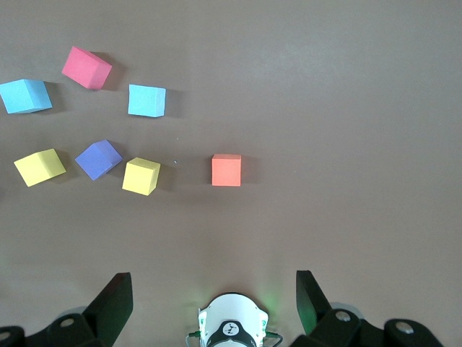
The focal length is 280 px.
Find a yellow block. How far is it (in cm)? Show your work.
Pixel: (141, 171)
Edge pixels: (124, 172), (157, 180)
Size in pixels = √((157 − 124)² + (180 − 172)²) = 34 px
True size ≈ 7.2 cm
Distance = focal length × true size / size in pixels = 280 × 7.2 / 34 = 59.3 cm
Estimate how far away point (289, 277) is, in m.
0.73
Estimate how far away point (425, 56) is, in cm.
57.9
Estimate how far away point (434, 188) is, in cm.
65.2
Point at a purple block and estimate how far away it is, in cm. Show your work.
Pixel: (99, 157)
Edge pixels: (85, 170), (113, 146)
Size in pixels = √((113 − 85)² + (170 − 146)²) = 37 px
True size ≈ 8.0 cm
Distance = focal length × true size / size in pixels = 280 × 8.0 / 37 = 60.5 cm
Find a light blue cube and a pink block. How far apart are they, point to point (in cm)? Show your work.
Light blue cube: at (23, 95), depth ≈ 57.6 cm
Pink block: at (84, 68), depth ≈ 55.9 cm
Difference in the image plane ≈ 14.5 cm
Depth difference = 57.6 − 55.9 = 1.7 cm
Straight-line distance = √(difference in the image plane² + depth difference²) = √(14.5² + 1.7²) = 14.6 cm
